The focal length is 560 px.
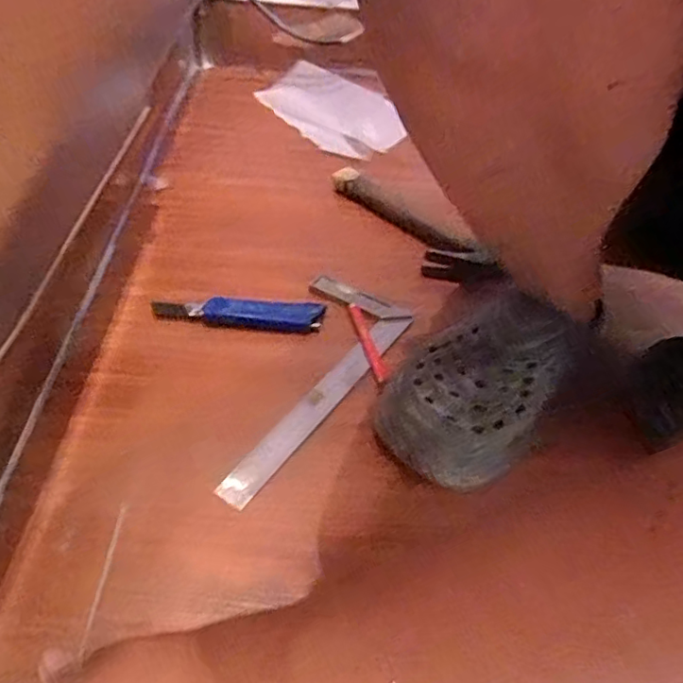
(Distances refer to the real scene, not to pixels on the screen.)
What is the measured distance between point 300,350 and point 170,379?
5.17 inches

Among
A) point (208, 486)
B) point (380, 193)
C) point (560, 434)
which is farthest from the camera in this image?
point (380, 193)

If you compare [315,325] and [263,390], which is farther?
[315,325]

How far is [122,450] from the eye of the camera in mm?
441

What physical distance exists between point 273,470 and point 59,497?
16.6 centimetres

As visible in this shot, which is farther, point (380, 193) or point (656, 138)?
point (380, 193)

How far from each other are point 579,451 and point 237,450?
31.4cm

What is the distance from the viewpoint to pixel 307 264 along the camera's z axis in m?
0.690

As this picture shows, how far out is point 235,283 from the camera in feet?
2.113

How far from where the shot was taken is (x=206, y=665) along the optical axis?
0.837 feet

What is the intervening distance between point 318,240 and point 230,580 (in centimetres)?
47.3

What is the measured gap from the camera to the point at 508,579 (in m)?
0.438

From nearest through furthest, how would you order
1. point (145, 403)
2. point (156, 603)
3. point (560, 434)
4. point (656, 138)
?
point (656, 138), point (156, 603), point (145, 403), point (560, 434)

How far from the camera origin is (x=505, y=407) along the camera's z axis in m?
0.456

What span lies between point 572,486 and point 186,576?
344 mm

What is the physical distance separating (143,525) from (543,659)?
0.980ft

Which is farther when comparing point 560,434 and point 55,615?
point 560,434

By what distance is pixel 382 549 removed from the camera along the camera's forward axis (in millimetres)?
411

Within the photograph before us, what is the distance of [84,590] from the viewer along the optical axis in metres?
0.354

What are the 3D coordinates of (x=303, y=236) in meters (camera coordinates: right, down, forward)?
(-0.052, -0.137, 0.757)

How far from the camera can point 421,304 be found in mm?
638

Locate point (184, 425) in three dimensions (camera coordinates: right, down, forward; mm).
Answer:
(-134, 72, 466)

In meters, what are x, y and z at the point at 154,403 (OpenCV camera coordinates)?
(-0.166, 0.055, 0.483)
